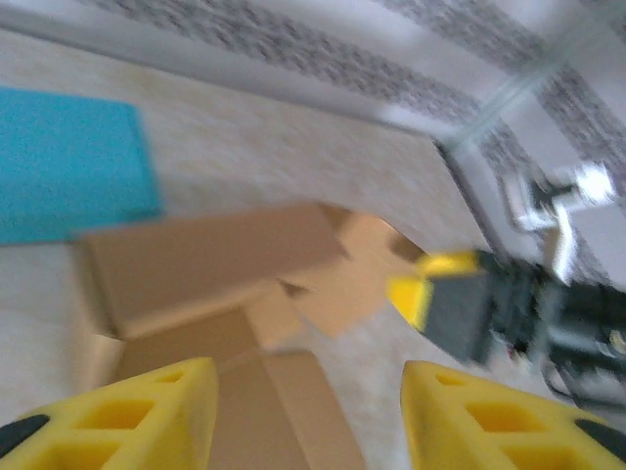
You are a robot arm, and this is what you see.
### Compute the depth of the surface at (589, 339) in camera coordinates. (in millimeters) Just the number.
231

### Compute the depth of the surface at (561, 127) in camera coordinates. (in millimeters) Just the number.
657

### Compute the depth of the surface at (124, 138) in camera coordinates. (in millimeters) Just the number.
357

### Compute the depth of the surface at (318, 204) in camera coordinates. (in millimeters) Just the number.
264

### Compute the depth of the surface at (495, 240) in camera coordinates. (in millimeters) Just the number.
725

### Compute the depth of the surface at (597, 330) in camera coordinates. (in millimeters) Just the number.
229

